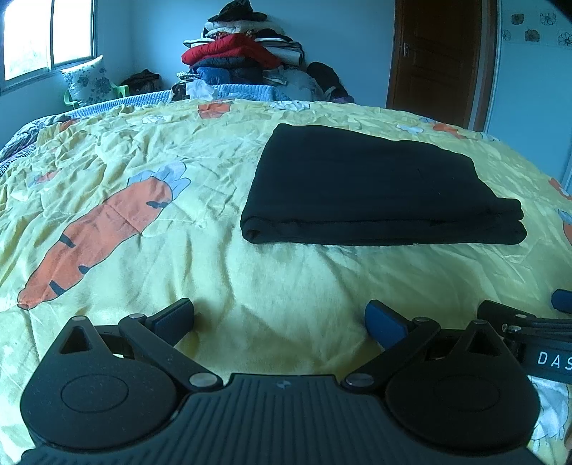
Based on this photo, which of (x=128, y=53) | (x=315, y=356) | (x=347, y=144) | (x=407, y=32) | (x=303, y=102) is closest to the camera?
(x=315, y=356)

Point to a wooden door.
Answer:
(435, 53)

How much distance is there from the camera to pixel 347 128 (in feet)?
1.486

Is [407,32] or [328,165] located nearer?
[328,165]

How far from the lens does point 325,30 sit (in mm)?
1884

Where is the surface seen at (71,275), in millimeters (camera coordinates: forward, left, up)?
(160, 168, -28)

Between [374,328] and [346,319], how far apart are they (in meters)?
0.020

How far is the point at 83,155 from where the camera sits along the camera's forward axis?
1.229ft

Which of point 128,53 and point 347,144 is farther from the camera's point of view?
point 128,53

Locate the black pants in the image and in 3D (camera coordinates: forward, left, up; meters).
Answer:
(371,189), at (0.218, -0.074, 0.043)

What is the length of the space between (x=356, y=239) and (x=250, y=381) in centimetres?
14.7

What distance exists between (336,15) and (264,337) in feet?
8.907

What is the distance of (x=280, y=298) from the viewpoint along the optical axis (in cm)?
15.5

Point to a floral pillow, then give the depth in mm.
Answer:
(89, 82), 1489 mm

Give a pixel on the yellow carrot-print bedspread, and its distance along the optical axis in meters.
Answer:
(142, 161), 0.320 meters

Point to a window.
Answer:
(47,36)

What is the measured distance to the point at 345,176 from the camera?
23.9 cm

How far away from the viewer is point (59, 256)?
174mm

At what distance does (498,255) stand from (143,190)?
0.365 m

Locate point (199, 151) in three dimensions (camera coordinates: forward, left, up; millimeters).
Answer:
(345, 119, 124)

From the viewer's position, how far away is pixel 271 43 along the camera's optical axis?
1679 millimetres

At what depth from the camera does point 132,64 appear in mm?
2131
